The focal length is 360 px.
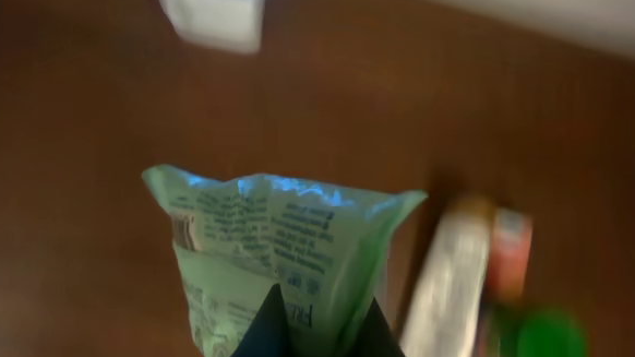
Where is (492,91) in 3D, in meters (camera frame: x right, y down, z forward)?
(0.204, -0.102, 0.411)

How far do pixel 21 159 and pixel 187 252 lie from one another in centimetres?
31.5

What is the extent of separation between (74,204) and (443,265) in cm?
35.6

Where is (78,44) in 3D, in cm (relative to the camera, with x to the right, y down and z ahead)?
(-24.3, -13.6, 35.2)

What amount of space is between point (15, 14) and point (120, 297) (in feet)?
0.985

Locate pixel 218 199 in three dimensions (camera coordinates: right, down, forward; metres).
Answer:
(-0.032, 0.007, 0.114)

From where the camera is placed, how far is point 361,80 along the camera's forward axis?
0.390 m

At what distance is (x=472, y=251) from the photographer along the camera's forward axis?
0.339 meters

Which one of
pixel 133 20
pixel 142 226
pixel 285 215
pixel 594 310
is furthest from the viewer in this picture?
pixel 594 310

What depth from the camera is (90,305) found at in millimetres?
322

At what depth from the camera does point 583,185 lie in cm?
41.1

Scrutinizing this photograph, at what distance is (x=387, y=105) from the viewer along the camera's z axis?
15.34 inches

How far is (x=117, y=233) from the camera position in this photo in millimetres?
333

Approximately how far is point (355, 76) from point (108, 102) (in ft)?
0.839

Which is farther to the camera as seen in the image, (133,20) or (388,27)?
(388,27)

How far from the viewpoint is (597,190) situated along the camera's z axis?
413 mm

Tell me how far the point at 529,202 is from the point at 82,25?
515mm

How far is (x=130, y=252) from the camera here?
333 millimetres

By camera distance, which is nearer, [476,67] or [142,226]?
[142,226]

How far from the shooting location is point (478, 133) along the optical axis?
400 mm

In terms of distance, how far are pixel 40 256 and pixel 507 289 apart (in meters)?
0.459

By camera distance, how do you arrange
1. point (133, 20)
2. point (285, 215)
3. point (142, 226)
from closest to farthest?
point (285, 215)
point (142, 226)
point (133, 20)

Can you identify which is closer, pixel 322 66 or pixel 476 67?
pixel 322 66
